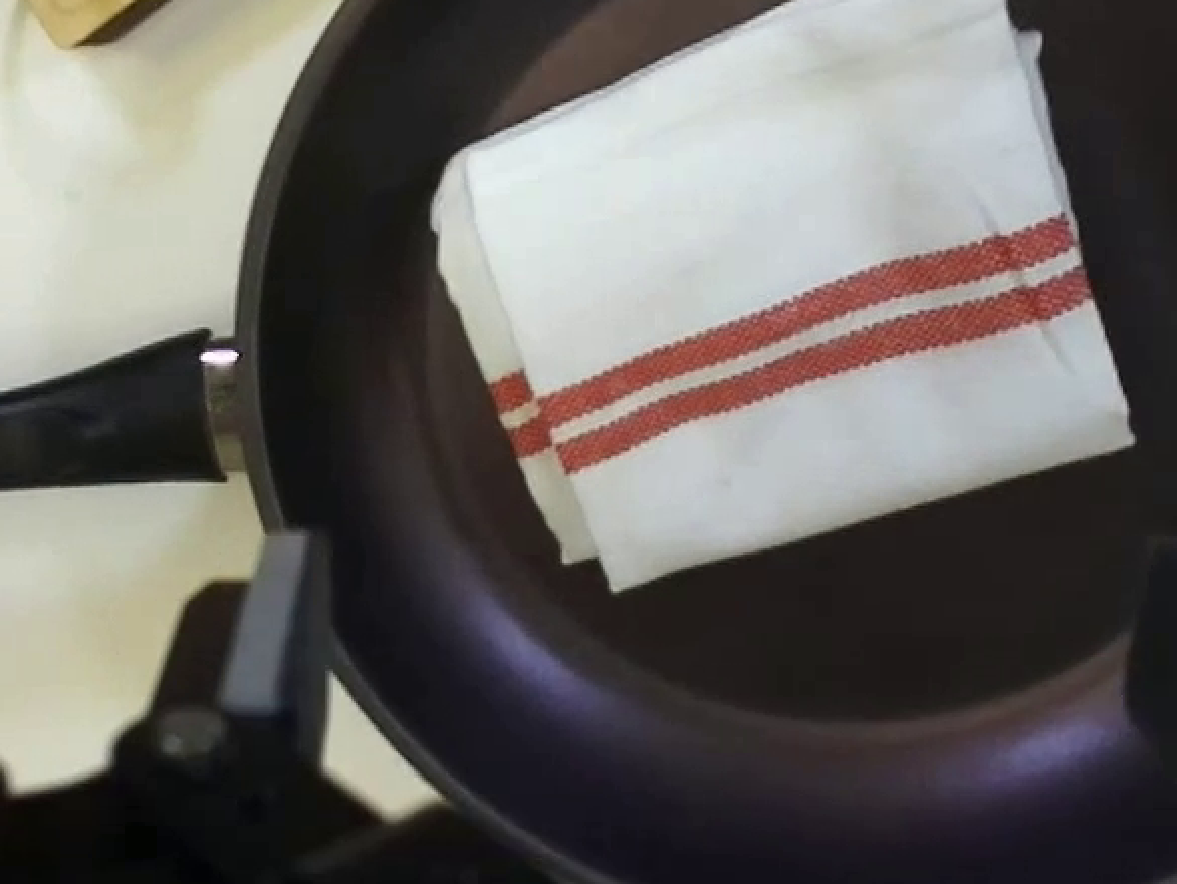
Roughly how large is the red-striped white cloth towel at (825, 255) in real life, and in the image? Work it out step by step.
True size ≈ 15.3 cm
Opposite edges: (476, 354), (1066, 188)
Apparent size = √((1066 − 476)² + (354 − 188)²) = 613 px
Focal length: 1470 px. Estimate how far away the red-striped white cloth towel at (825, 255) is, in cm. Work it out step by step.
Depth = focal length × true size ÷ apparent size = 1470 × 15.3 ÷ 613 = 36.7 cm
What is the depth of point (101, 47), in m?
0.433
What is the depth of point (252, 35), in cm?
42.2
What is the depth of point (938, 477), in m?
0.386
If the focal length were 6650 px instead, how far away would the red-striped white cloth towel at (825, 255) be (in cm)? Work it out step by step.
Depth = focal length × true size ÷ apparent size = 6650 × 15.3 ÷ 613 = 166.0 cm
